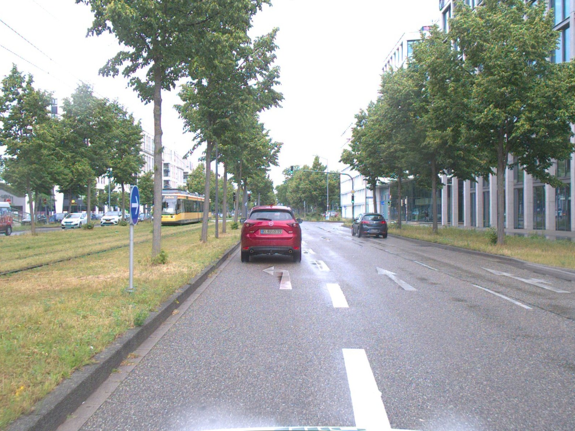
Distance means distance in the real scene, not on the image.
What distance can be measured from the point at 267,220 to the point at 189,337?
31.2 feet

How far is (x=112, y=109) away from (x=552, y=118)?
107 ft

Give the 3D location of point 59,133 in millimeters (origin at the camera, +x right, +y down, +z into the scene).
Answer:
(-16193, -5567, 41301)

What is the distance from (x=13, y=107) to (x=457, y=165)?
26141 mm

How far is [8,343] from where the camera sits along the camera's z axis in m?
5.98

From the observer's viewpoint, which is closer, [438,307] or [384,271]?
[438,307]

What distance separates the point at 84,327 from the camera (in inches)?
265

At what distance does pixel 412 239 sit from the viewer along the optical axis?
31632 mm

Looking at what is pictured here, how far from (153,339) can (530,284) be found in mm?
8815

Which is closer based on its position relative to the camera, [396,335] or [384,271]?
[396,335]

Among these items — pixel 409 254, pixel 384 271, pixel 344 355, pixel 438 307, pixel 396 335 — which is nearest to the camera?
pixel 344 355

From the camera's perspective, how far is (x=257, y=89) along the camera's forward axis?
25.4m

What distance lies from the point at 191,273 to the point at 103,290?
2.67 metres

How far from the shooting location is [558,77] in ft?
67.9

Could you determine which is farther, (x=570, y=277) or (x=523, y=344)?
(x=570, y=277)

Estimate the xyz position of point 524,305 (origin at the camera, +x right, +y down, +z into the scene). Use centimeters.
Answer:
(408, 147, 999)

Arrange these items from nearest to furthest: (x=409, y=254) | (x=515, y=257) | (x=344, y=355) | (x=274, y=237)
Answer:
1. (x=344, y=355)
2. (x=274, y=237)
3. (x=515, y=257)
4. (x=409, y=254)

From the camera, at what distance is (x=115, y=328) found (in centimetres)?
670

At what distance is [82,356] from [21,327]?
1.79 m

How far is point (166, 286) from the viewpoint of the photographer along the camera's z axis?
10.4 meters

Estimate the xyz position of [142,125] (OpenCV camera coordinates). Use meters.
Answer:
(-13.30, -7.81, 53.04)

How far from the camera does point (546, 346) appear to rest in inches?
270

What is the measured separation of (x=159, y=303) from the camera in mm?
8541
